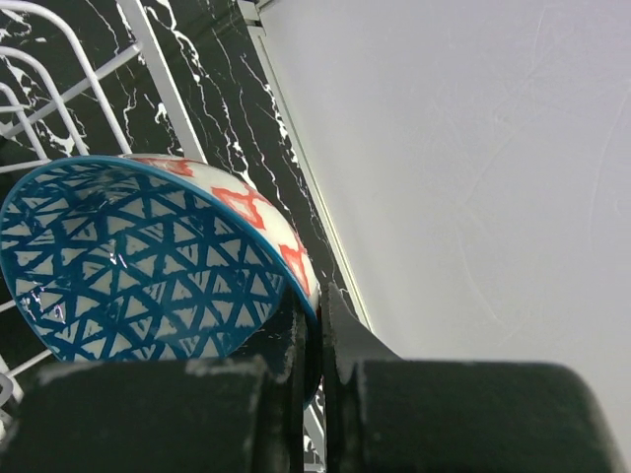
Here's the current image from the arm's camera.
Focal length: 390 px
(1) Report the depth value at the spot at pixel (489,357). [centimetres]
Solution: The spot at pixel (489,357) sits about 55.2 centimetres away.
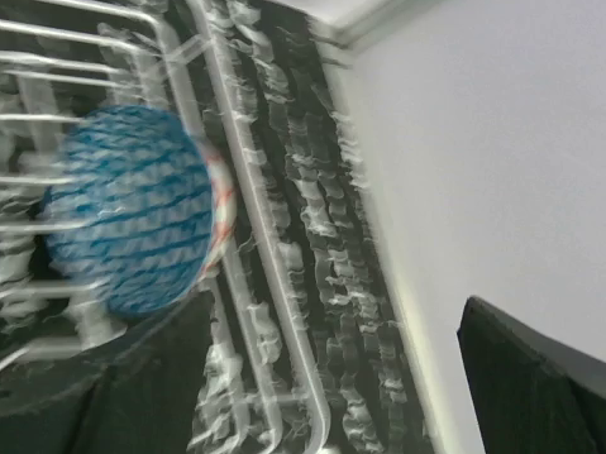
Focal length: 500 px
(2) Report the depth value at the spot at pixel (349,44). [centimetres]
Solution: The spot at pixel (349,44) sits about 67.8 centimetres away.
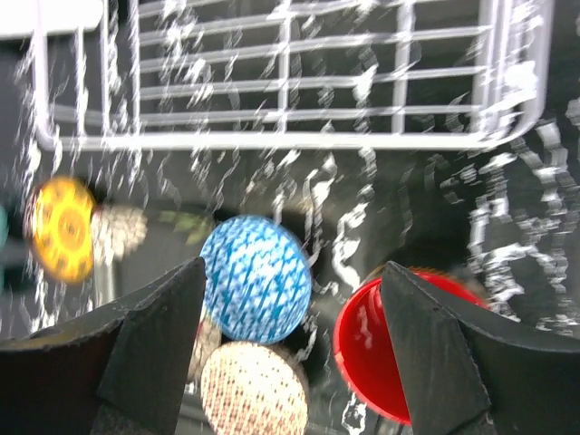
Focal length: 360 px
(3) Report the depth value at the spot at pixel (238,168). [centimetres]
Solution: The spot at pixel (238,168) sits about 38.6 centimetres away.
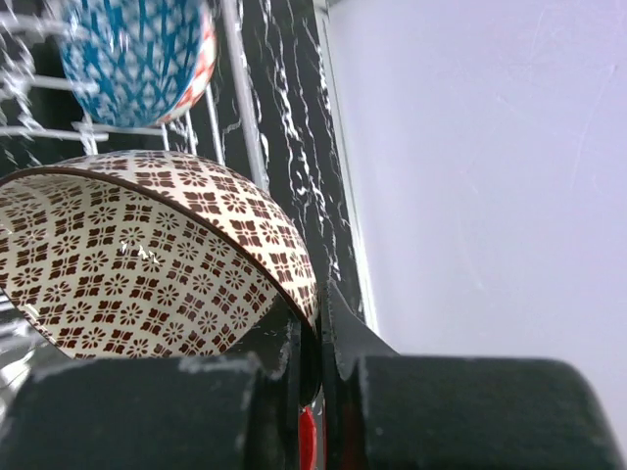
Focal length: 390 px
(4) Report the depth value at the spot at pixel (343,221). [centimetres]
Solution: The spot at pixel (343,221) sits about 56.7 centimetres away.
